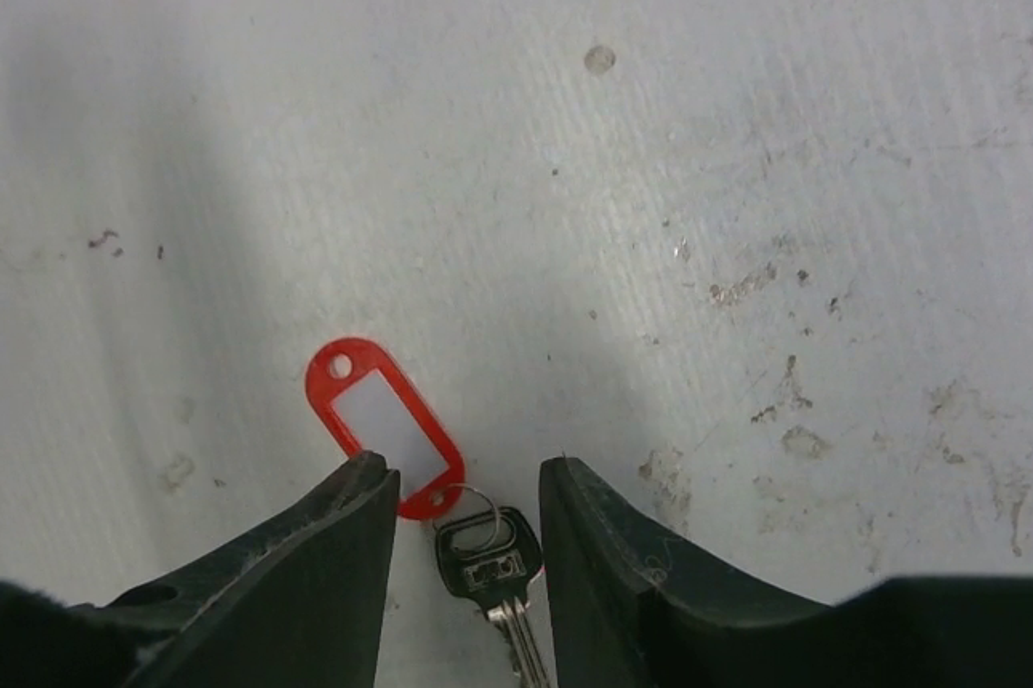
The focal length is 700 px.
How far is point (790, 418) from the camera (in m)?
0.159
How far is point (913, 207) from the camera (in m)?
0.153
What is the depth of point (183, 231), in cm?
17.4
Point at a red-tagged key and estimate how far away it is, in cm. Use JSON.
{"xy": [367, 404], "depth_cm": 16.9}
